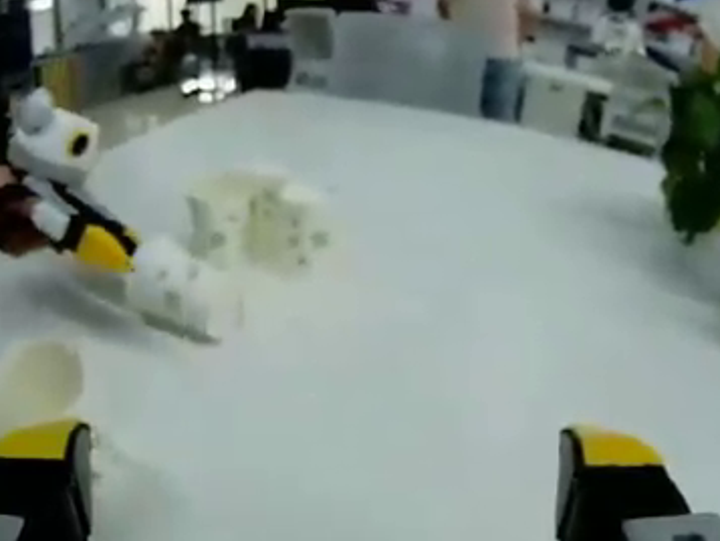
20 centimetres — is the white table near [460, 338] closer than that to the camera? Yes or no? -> No.
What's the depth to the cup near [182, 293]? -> 31.4 centimetres.
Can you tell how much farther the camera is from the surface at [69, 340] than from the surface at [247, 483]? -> 8.0 centimetres.
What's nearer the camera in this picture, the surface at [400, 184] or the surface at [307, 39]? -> The surface at [400, 184].
